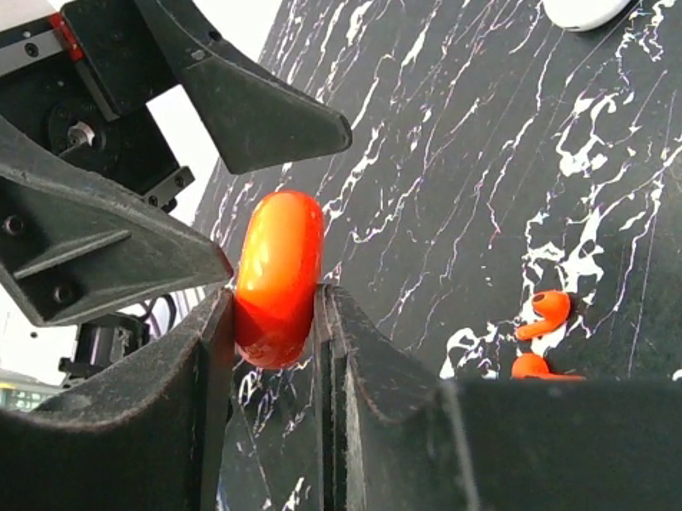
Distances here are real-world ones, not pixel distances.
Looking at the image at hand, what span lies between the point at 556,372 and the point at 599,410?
0.24 meters

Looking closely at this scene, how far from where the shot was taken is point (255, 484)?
461mm

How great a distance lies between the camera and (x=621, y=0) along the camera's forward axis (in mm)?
264

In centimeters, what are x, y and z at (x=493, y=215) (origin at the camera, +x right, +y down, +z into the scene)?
(8.2, -2.2, 31.1)

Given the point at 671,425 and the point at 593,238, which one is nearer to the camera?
the point at 671,425

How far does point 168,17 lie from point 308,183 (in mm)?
284

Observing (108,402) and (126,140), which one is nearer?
(108,402)

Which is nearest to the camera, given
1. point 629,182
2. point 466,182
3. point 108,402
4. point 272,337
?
point 108,402

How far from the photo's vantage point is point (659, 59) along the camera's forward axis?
0.25 meters

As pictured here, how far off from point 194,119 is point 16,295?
63.4 centimetres

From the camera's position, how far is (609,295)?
0.24m

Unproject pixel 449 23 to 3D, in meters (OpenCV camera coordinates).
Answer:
(0.076, -0.163, 0.392)

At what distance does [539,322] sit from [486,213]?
0.08 metres

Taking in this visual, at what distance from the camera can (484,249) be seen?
311 millimetres

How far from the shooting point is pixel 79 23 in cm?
22.1

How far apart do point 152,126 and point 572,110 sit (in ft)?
0.68

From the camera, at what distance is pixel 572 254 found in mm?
263

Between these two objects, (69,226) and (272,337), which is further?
(69,226)

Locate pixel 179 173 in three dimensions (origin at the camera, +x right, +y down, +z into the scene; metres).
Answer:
(-0.078, -0.039, 0.266)

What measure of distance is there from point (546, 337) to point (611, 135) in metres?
0.10

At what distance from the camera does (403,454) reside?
4.8cm

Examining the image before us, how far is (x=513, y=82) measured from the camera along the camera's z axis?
32.3 cm

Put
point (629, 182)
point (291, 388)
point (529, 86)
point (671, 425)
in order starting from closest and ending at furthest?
point (671, 425) → point (629, 182) → point (529, 86) → point (291, 388)
